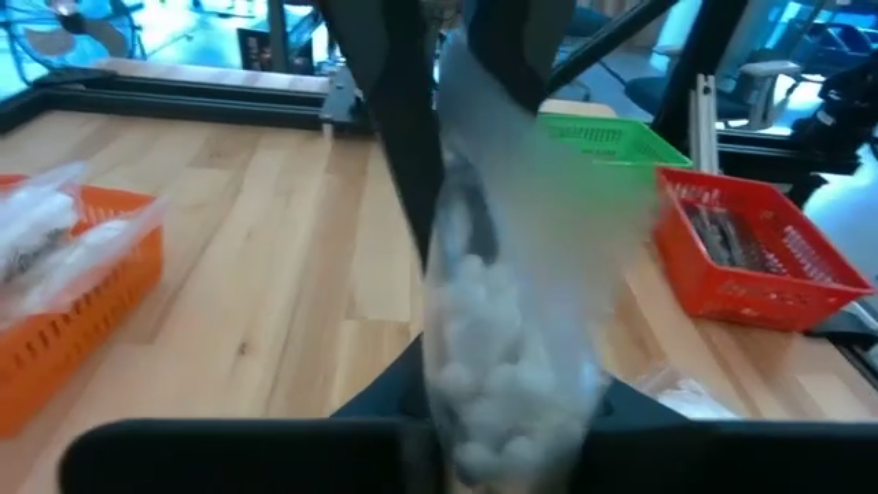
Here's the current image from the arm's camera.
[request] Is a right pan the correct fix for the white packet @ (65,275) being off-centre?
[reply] no
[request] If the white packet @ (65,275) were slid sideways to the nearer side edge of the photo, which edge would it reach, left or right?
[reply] left
